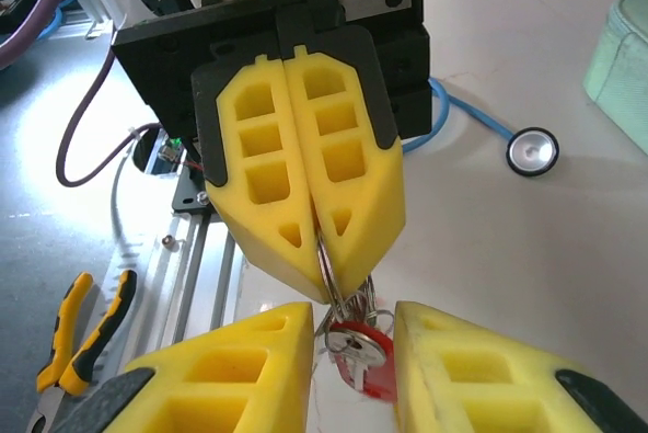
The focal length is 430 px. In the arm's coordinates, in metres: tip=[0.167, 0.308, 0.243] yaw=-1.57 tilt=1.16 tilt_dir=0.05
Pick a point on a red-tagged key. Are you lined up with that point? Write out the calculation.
Red-tagged key: pixel (363, 351)
Where the gripper would land if it went straight down: (360, 343)
Error right in the picture: about 0.000 m
Error up in the picture: about 0.000 m
Picture right, in the arm's axes = (cos(yaw), sin(yaw)) = (cos(-1.57), sin(-1.57)) = (0.001, -1.000)
Picture up, in the arm's axes = (-sin(yaw), cos(yaw)) = (1.000, 0.001)
Move = error right * picture right + error up * picture up = 0.000 * (0.001, -1.000) + 0.000 * (1.000, 0.001) = (0.000, 0.000) m
New position = tip + move = (0.167, 0.308) + (0.000, 0.000) = (0.167, 0.308) m
Distance to move = sqrt(0.000^2 + 0.000^2) = 0.000 m
Lined up (within 0.02 m)? 0.000 < 0.02, so yes
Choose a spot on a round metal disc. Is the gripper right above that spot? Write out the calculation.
Round metal disc: pixel (533, 148)
Where the gripper would land if it went straight down: (360, 343)
Error right in the picture: about 0.141 m
Error up in the picture: about 0.230 m
Picture right, in the arm's axes = (cos(yaw), sin(yaw)) = (cos(-1.57), sin(-1.57)) = (0.001, -1.000)
Picture up, in the arm's axes = (-sin(yaw), cos(yaw)) = (1.000, 0.001)
Move = error right * picture right + error up * picture up = 0.141 * (0.001, -1.000) + 0.230 * (1.000, 0.001) = (0.230, -0.141) m
New position = tip + move = (0.167, 0.308) + (0.230, -0.141) = (0.397, 0.167) m
Distance to move = sqrt(0.230^2 + (-0.141)^2) = 0.270 m
Lined up (within 0.02 m)? 0.270 >= 0.02, so no
